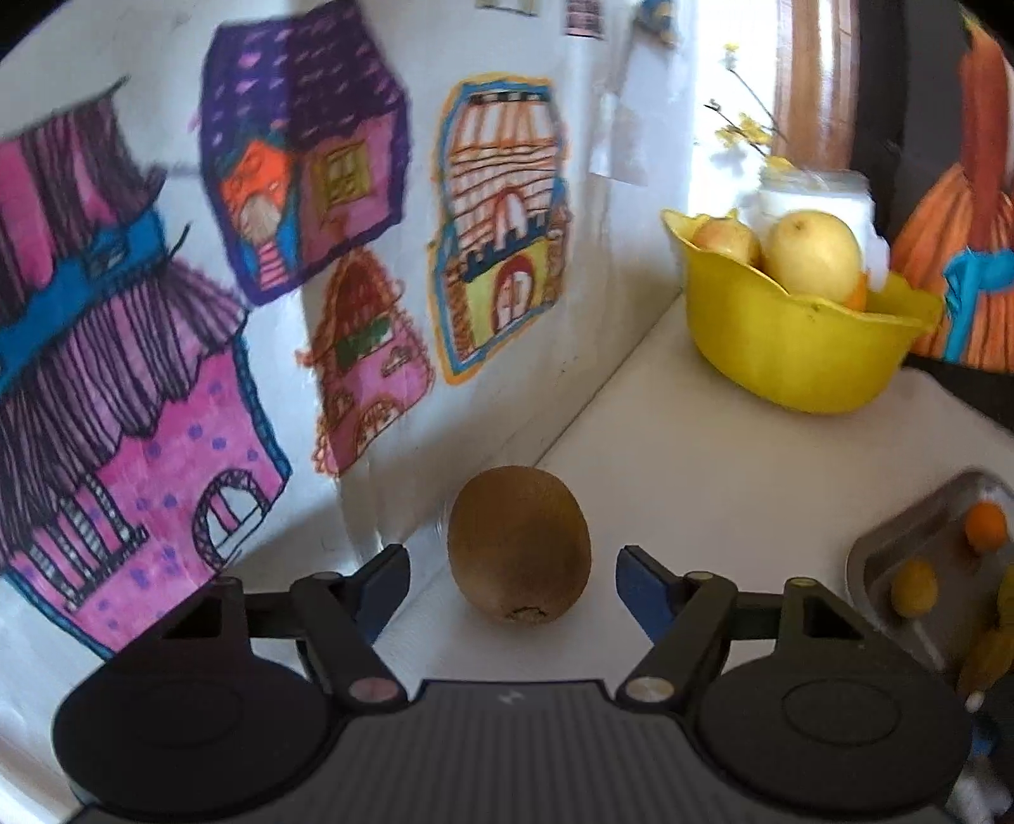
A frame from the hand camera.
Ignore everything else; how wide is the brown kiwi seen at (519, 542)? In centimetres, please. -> Width-wise, the brown kiwi seen at (519, 542) comes in at 4.9 cm.
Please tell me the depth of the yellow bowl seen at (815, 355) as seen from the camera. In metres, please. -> The camera is separated from the yellow bowl seen at (815, 355) by 0.227 m.
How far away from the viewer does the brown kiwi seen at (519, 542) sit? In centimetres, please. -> The brown kiwi seen at (519, 542) appears at a camera distance of 14.8 cm.
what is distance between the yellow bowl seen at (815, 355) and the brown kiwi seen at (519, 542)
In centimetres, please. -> The vector from the yellow bowl seen at (815, 355) to the brown kiwi seen at (519, 542) has a length of 20.6 cm.
